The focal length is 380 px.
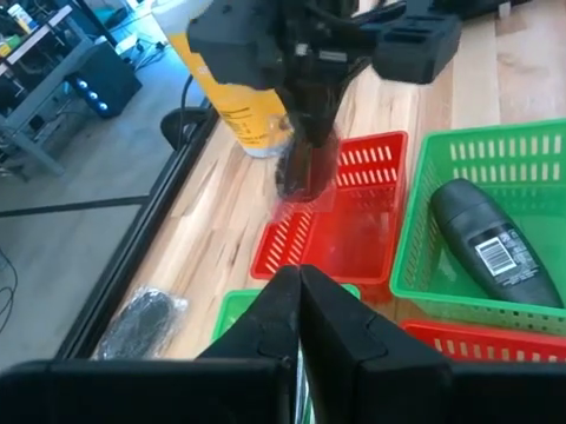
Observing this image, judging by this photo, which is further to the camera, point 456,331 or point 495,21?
point 495,21

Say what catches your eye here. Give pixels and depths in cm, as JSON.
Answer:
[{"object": "dark grey bottle", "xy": [488, 240], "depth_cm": 26.3}]

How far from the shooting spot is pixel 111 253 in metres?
2.010

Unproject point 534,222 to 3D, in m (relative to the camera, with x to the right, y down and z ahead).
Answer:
(0.191, 0.008, 0.295)

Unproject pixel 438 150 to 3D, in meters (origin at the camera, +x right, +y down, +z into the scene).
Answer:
(0.129, -0.052, 0.324)

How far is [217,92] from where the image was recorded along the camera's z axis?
43.8 cm

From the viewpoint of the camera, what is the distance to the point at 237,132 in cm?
49.2

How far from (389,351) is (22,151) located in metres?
3.887

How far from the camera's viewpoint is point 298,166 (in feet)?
0.955

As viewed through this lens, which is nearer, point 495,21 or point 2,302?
point 495,21

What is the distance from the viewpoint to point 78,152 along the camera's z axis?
319.2 cm

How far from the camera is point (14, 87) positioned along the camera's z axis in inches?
114.55

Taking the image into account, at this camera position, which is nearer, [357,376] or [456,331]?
[357,376]

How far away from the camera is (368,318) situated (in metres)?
0.073

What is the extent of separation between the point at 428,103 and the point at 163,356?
1.287 feet

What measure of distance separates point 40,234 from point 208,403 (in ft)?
9.727

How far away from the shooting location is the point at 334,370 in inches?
2.78

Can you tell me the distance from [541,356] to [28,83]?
3.721m
